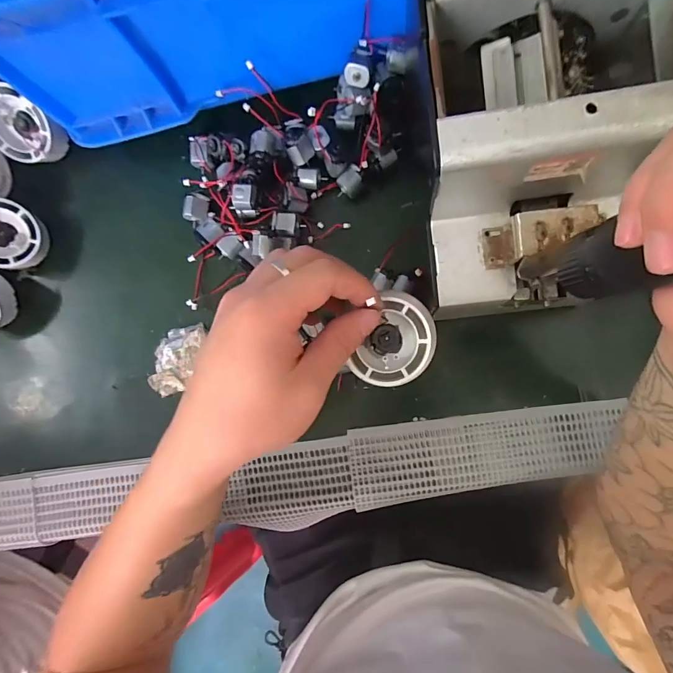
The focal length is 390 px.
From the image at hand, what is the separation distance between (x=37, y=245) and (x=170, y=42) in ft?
0.65

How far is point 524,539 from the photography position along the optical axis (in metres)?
0.63

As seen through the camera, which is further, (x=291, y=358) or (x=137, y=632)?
(x=137, y=632)

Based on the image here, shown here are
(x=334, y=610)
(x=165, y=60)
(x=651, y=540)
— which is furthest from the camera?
(x=334, y=610)

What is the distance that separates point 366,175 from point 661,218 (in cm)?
23.8

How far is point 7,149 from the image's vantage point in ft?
1.16

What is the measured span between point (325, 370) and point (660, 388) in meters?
0.17

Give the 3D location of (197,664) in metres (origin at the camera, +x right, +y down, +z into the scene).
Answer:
(-0.367, 0.875, 1.016)

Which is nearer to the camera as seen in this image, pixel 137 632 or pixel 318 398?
pixel 318 398

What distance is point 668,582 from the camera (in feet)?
0.79

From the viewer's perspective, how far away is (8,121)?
13.79 inches

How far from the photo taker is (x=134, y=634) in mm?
257

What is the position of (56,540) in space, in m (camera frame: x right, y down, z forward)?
(-0.256, 0.189, 0.368)

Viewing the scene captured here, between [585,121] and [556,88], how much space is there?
32 mm

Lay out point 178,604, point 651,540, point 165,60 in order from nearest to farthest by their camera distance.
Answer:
point 651,540, point 178,604, point 165,60

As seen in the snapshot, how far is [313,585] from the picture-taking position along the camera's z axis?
384mm

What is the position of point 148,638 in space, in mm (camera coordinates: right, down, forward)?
(-127, 206, 263)

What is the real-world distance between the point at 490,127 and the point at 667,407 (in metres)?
0.16

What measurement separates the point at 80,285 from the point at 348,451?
0.964 feet

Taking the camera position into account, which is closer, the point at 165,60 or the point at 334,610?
the point at 165,60

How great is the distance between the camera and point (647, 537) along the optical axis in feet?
0.78

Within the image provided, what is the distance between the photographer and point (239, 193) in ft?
1.06

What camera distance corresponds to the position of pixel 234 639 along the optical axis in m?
1.06
